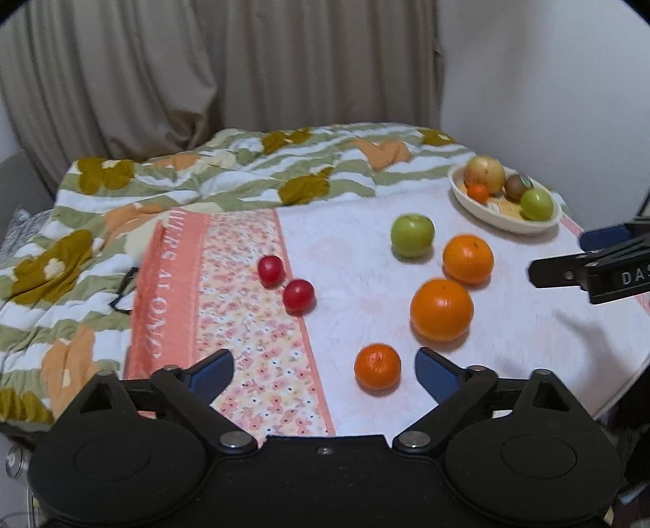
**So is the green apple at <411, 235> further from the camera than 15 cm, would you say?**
yes

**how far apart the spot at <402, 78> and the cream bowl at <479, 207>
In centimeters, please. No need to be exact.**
roughly 133 cm

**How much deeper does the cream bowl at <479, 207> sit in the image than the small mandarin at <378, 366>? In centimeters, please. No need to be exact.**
roughly 14 cm

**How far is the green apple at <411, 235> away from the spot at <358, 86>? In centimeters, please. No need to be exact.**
roughly 132 cm

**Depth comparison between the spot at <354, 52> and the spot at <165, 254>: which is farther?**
the spot at <354, 52>

